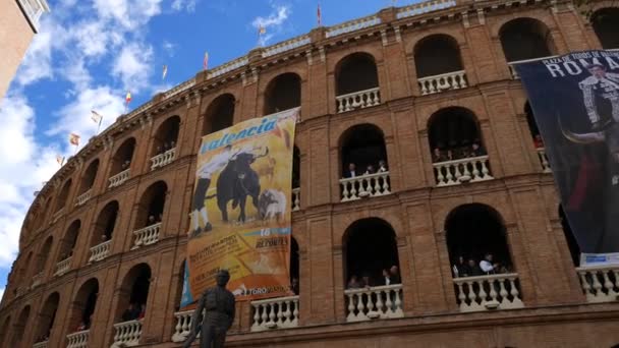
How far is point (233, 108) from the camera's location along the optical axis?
2217cm

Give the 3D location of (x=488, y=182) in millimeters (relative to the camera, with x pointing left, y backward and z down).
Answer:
(-5609, -14109, 272)

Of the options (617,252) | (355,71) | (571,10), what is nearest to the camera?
(617,252)

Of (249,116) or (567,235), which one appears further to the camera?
(249,116)

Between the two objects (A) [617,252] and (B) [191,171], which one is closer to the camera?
(A) [617,252]

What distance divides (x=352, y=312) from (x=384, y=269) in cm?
322

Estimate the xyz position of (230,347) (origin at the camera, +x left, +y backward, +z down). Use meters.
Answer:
(2.50, -14.22, 5.49)

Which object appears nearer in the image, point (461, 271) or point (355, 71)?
point (461, 271)

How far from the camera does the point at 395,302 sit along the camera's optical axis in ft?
43.1

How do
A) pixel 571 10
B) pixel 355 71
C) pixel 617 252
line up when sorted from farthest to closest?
pixel 355 71 → pixel 571 10 → pixel 617 252

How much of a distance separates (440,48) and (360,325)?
12.1 meters

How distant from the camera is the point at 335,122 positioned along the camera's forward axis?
1738 centimetres

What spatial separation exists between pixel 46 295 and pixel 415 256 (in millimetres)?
18479

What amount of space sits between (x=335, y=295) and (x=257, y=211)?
4179mm

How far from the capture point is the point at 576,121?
45.6 ft

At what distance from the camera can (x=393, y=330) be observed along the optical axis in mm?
12586

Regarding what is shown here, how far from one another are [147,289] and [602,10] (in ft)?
72.7

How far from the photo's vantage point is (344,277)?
14297 millimetres

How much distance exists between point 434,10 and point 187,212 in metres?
13.1

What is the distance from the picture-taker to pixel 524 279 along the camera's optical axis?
12.4m

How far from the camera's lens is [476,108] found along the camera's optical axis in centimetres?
1573

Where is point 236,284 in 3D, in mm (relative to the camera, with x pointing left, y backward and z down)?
(2419, -14938, 3671)

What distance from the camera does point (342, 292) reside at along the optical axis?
45.5 ft
